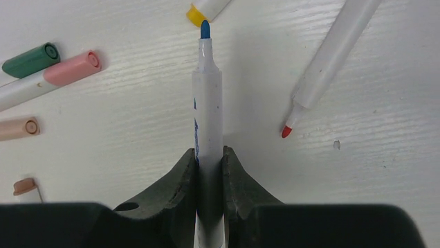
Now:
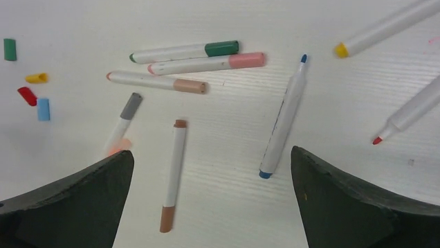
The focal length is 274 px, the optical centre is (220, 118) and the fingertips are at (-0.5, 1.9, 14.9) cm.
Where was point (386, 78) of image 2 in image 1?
[272, 38]
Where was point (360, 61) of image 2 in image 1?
[229, 23]
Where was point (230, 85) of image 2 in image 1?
[71, 110]
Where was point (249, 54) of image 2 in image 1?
[73, 59]
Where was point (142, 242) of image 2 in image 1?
out of view
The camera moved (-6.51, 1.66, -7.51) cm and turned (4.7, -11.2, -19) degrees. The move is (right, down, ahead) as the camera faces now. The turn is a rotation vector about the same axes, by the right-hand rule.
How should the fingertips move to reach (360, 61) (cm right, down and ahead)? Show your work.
Same point in image 1: (229, 23)
Lens distortion: small
Without the rotation = (229, 23) rotated by (-4.7, 11.2, 19) degrees = (309, 61)
Disparity in x = 309 − 360 = -51 px
Pixels from centre = 309 − 220 = 89 px
Depth = (focal length × move right − pixels from centre × move ahead) / disparity = (274 × (-6.51) − 89 × (-7.51)) / (-51) = (-1783.74 − (-668.39)) / (-51) = -1115.35 / (-51) = 21.9 cm
Right of the camera ≈ 11.4 cm
Down from the camera ≈ -4.6 cm
Offset = (right, down, depth) − fingertips = (11.4, -4.6, 21.9) − (-0.5, 1.9, 14.9) = (11.9, -6.5, 7.0) cm
Between the fingers? no
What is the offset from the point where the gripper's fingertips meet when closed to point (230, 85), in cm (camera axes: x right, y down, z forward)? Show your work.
Same point in image 1: (71, 110)
Lens distortion: small
Without the rotation = (71, 110) rotated by (-4.7, 11.2, 19) degrees = (140, 96)
Disparity in x = 140 − 230 = -90 px
Pixels from centre = 140 − 220 = -80 px
Depth = (focal length × move right − pixels from centre × move ahead) / disparity = (274 × (-6.51) − (-80) × (-7.51)) / (-90) = (-1783.74 − 600.8) / (-90) = -2384.54 / (-90) = 26.5 cm
Right of the camera = (x − centre x) × depth / focal length = (230 − 220) × 26.5 / 274 = 1.0 cm
Down from the camera = (y − centre y) × depth / focal length = (85 − 118) × 26.5 / 274 = -3.2 cm
Offset = (right, down, depth) − fingertips = (1.0, -3.2, 26.5) − (-0.5, 1.9, 14.9) = (1.5, -5.1, 11.6) cm
Between the fingers? no
